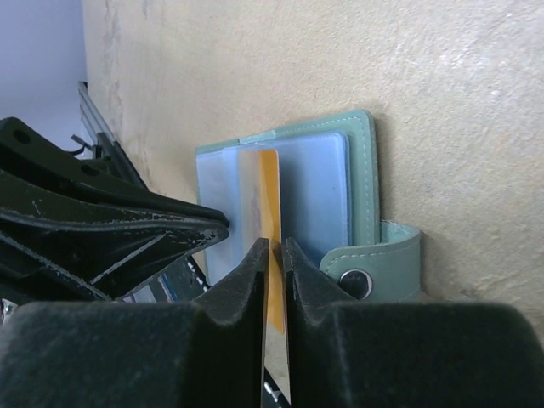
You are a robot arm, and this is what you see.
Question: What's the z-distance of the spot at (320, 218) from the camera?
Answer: 141 mm

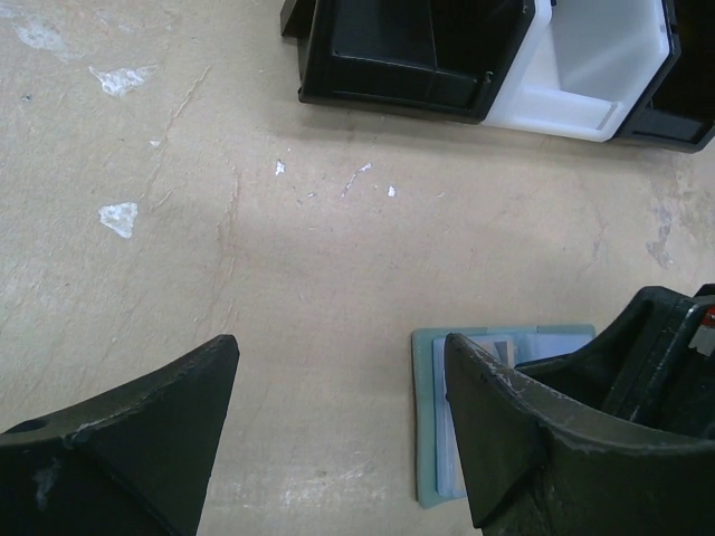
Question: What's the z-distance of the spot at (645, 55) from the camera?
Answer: 289 mm

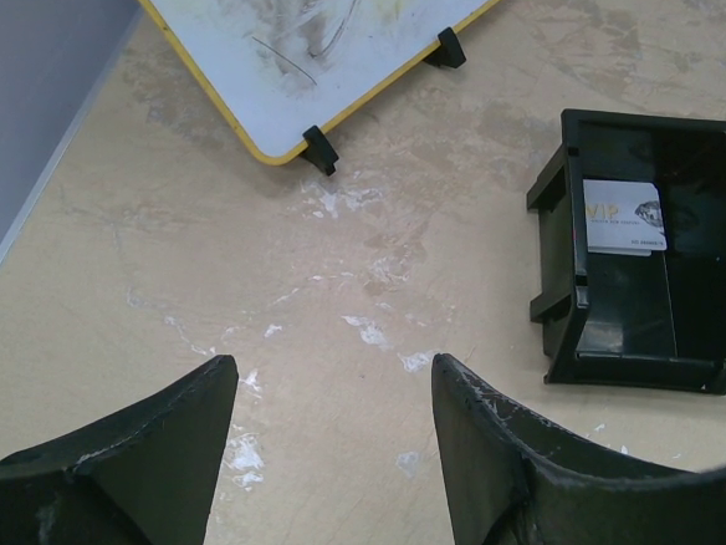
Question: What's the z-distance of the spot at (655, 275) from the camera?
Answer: 371 mm

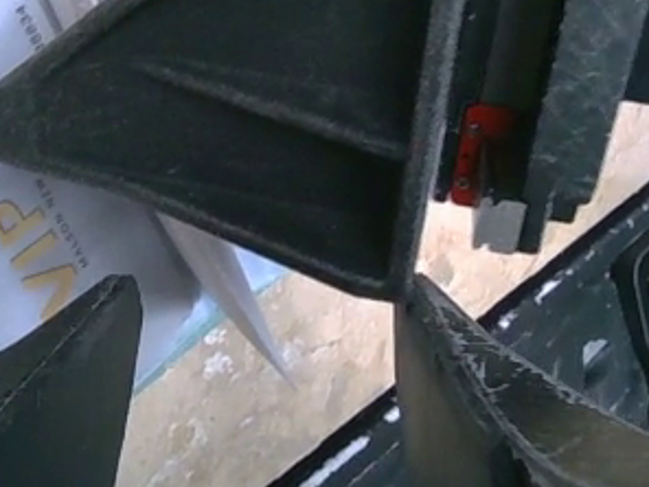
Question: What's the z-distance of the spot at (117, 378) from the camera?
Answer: 127 mm

